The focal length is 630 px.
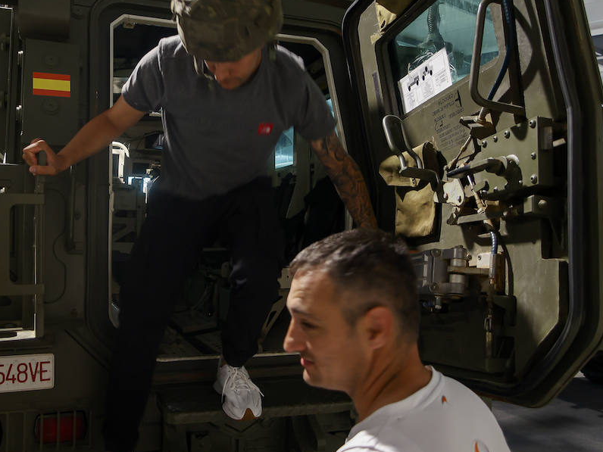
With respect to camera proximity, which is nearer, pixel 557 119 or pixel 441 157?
pixel 557 119

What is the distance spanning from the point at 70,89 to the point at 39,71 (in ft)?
0.44

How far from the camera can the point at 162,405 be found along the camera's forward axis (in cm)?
232

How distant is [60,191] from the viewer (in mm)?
2307

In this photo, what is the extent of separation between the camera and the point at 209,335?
141 inches

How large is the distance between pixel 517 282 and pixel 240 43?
123 cm

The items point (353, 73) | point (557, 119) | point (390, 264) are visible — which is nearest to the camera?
point (390, 264)

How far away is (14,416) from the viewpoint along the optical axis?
213cm

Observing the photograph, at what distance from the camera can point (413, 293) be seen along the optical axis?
1312 mm

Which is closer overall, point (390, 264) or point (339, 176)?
point (390, 264)

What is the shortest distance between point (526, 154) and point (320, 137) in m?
0.75

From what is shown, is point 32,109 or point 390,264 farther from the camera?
point 32,109

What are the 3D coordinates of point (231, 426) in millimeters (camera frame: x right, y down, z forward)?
(-268, 750, 2393)

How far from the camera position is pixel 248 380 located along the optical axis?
2360 millimetres

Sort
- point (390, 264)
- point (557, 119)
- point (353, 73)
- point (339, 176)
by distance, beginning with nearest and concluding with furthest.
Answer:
point (390, 264) → point (557, 119) → point (339, 176) → point (353, 73)

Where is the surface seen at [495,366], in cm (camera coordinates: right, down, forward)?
(68, 49, 233)

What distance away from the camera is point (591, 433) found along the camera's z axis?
5403 millimetres

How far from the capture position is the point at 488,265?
7.76ft

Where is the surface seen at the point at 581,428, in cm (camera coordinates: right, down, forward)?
(228, 165, 554)

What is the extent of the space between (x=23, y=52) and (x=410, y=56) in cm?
172

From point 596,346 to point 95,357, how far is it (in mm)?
1658

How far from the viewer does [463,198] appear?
7.99 feet

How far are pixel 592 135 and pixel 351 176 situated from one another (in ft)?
2.90
